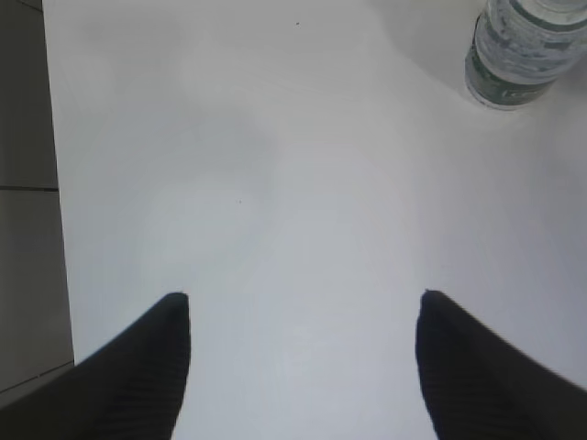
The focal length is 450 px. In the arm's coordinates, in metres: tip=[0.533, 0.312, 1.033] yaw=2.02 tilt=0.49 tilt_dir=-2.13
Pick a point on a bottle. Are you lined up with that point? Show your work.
Bottle: at (528, 41)
Spot straight below the gripper: (385, 258)
Offset right in the image: about 0.080 m
Offset up in the image: about 0.117 m
Image right, in the arm's axes = (cos(yaw), sin(yaw)) = (cos(2.02), sin(2.02)) = (-0.434, 0.901)
Image up, in the arm's axes = (-sin(yaw), cos(yaw)) = (-0.901, -0.434)
Move = offset right * image right + offset up * image up = 0.080 * (-0.434, 0.901) + 0.117 * (-0.901, -0.434) = (-0.140, 0.021) m
New position = tip + move = (0.533, 0.312) + (-0.140, 0.021) = (0.393, 0.333) m
Distance to move = sqrt((-0.140)^2 + 0.021^2) = 0.142 m
Lined up (within 0.02 m)? 0.142 >= 0.02, so no
